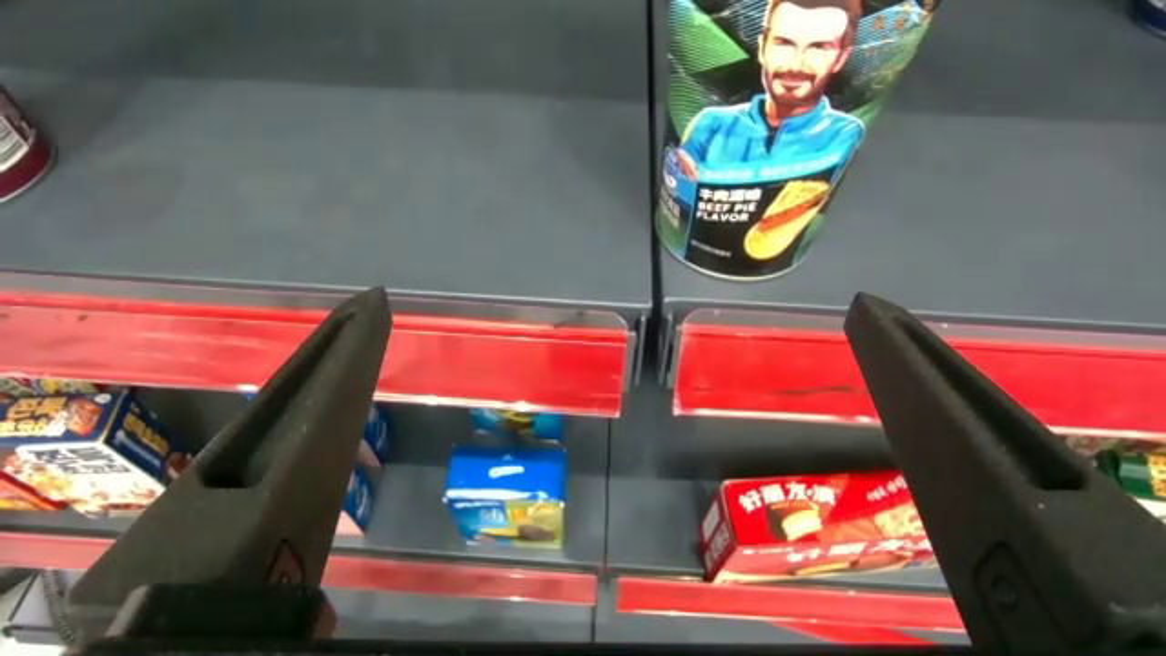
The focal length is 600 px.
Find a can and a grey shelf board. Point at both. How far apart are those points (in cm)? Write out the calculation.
Can: pixel (787, 66), depth ~ 16.8 cm
Grey shelf board: pixel (341, 144), depth ~ 29.9 cm
Difference in the image plane ~ 17.9 cm
Depth difference = 29.9 - 16.8 = 13.1 cm
Straight-line distance = sqrt(difference in the image plane**2 + depth difference**2) = sqrt(17.9**2 + 13.1**2) = 22.2 cm
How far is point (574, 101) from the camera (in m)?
0.32
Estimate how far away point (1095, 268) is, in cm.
23.8
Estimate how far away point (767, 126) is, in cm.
18.4
